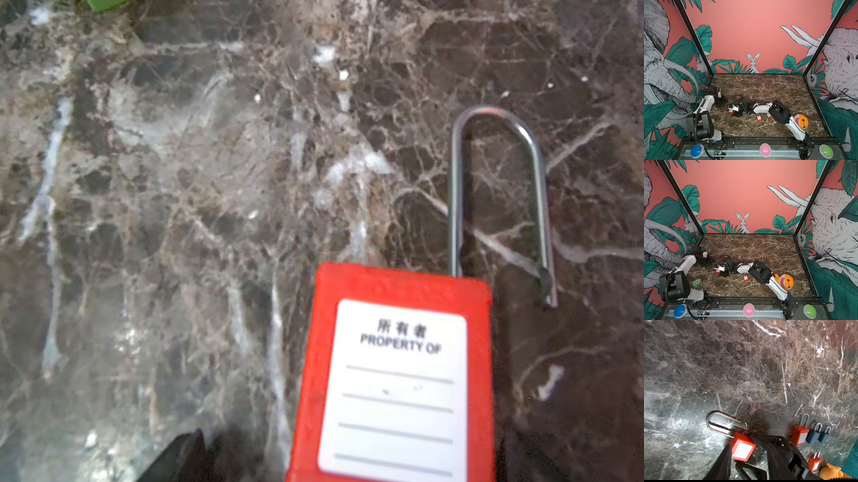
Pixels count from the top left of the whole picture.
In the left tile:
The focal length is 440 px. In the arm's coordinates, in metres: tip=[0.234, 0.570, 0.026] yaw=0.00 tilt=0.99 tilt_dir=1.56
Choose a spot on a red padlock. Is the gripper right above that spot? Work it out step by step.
Red padlock: pixel (394, 396)
Going straight down, the gripper lands at: (343, 455)
Gap right in the image: about 0.010 m
Gap up in the image: about 0.010 m
Image right, in the arm's axes = (cos(yaw), sin(yaw)) = (cos(0.00), sin(0.00)) = (1.000, 0.000)
Image up, in the arm's axes = (-sin(yaw), cos(yaw)) = (0.000, 1.000)
Move = gap right * image right + gap up * image up = 0.010 * (1.000, 0.000) + 0.010 * (0.000, 1.000) = (0.010, 0.010) m
Goal = tip + move = (0.234, 0.570) + (0.010, 0.010) = (0.244, 0.580) m
Length of the move = sqrt(0.010^2 + 0.010^2) = 0.014 m
Lined up (within 0.02 m)? 0.014 < 0.02, so yes
